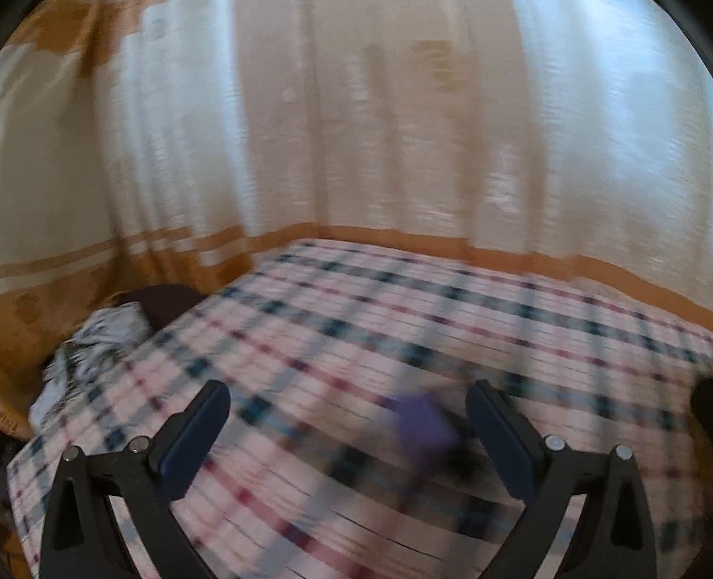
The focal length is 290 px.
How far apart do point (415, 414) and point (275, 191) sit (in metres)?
0.408

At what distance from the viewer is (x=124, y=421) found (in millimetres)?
165

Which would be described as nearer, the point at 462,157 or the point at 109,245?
the point at 462,157

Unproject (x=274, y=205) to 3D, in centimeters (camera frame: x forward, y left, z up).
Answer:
(45.1, 13.6, 14.2)

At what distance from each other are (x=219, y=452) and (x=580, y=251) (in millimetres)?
435

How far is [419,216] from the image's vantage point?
37.2 centimetres

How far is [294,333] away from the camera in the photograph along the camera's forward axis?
0.871 ft

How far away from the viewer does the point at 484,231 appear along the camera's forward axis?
12.91 inches

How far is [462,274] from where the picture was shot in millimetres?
337

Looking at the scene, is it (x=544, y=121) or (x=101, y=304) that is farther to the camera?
(x=101, y=304)

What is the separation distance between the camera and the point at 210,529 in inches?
4.12

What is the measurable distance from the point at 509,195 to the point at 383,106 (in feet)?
0.616

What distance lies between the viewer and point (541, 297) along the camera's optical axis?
0.923 feet

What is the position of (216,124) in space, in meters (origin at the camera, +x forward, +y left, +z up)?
(0.397, 0.241, 0.292)

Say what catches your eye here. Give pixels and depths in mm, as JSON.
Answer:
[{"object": "curtain", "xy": [356, 122], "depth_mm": 334}, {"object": "plaid bedspread", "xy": [449, 318], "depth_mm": 266}]

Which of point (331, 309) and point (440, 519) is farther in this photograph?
point (331, 309)

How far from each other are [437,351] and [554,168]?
0.240m

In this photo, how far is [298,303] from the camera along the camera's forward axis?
30.9cm
